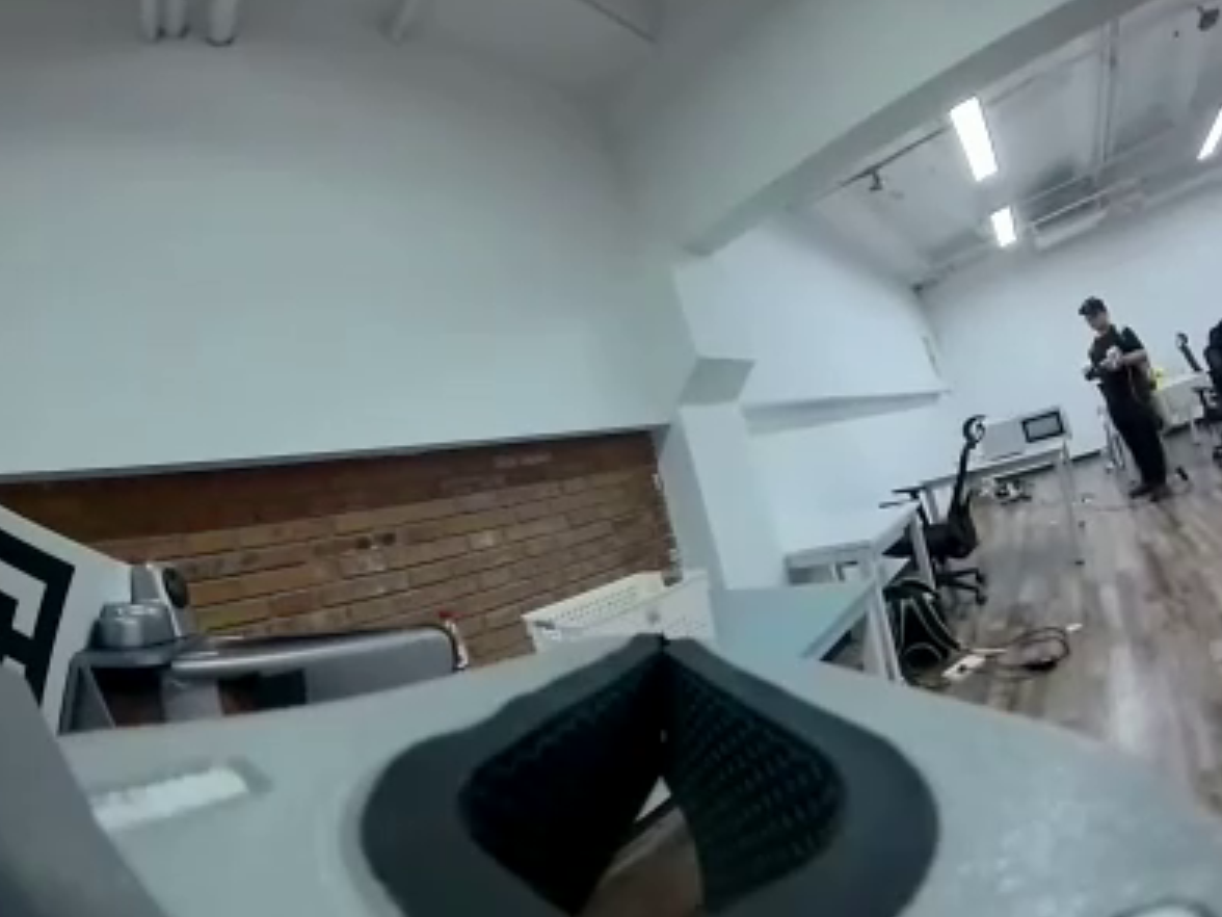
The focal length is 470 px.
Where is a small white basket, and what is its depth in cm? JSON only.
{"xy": [640, 603], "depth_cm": 86.8}
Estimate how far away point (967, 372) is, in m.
5.178
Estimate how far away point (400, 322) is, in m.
1.203
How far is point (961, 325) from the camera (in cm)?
521.1
